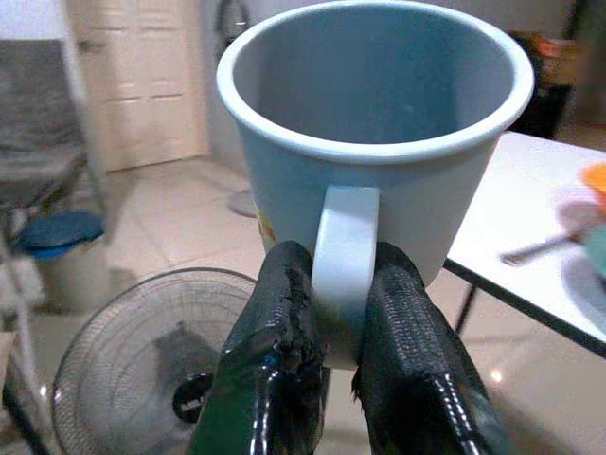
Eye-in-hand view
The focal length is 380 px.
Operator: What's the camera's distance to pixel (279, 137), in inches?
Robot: About 3.3 in from the camera.
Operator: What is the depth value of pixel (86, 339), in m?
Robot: Roughly 0.580 m from the viewpoint.
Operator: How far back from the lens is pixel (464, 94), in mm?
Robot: About 118 mm from the camera.
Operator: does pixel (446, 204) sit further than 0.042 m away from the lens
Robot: Yes.
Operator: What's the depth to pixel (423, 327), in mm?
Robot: It's roughly 62 mm from the lens.
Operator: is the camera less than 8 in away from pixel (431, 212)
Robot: Yes.
